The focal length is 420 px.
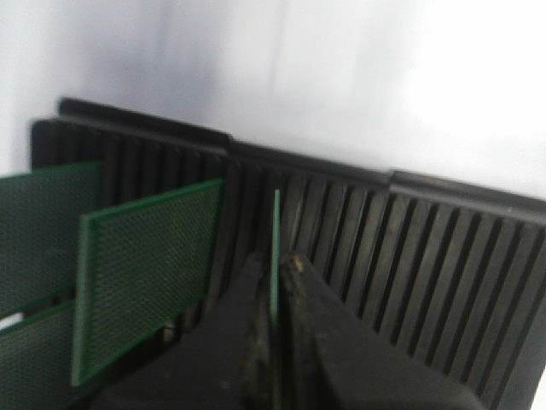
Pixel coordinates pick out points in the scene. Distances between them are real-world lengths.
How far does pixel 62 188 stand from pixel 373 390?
162 millimetres

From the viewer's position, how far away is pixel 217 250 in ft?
0.651

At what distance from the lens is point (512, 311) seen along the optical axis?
193mm

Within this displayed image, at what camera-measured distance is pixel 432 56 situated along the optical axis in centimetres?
20.9

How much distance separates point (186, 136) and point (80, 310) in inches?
4.16

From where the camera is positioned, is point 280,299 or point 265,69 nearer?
point 280,299

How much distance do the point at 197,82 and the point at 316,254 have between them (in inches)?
4.25

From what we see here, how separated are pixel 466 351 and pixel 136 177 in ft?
0.573

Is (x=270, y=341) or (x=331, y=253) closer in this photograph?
(x=270, y=341)

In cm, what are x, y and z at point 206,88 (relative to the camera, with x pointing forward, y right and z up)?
(22.0, -3.5, 5.1)

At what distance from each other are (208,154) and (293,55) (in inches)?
2.74

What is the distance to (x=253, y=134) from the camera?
222 millimetres

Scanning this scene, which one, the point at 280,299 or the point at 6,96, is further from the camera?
the point at 6,96

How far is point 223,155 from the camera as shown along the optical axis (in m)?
0.192

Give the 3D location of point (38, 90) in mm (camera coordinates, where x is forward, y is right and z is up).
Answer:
(227, -127, 52)

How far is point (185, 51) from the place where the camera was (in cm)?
21.8

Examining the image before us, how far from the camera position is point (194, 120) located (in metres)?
0.224

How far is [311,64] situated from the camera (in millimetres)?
214

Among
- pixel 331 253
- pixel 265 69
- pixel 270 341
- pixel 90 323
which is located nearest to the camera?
pixel 270 341

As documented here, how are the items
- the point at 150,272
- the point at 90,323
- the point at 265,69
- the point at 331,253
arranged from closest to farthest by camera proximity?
1. the point at 90,323
2. the point at 150,272
3. the point at 331,253
4. the point at 265,69

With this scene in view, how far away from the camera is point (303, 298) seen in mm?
95

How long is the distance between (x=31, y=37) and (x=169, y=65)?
75 millimetres

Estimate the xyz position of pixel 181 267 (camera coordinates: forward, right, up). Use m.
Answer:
(0.179, -0.039, -0.035)
